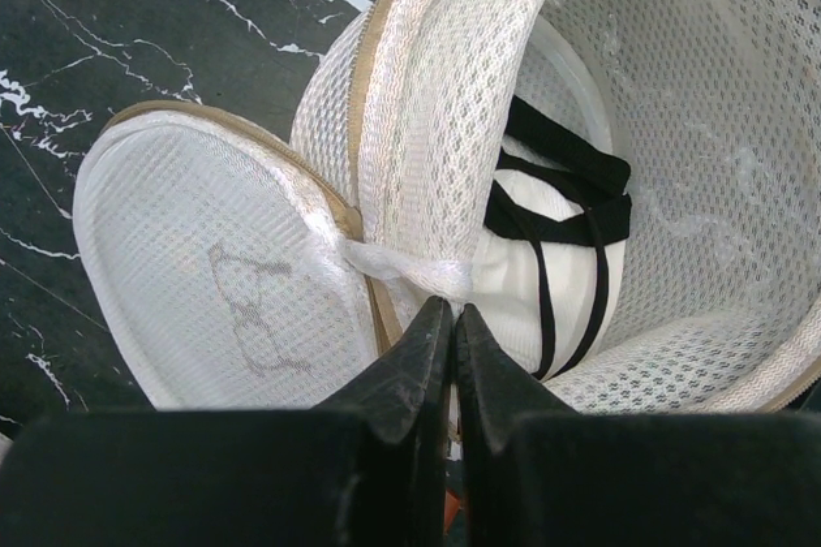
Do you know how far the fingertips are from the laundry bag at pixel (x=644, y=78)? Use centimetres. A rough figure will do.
roughly 14 centimeters
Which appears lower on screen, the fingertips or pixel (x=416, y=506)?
pixel (x=416, y=506)
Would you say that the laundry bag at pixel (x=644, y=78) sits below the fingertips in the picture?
no
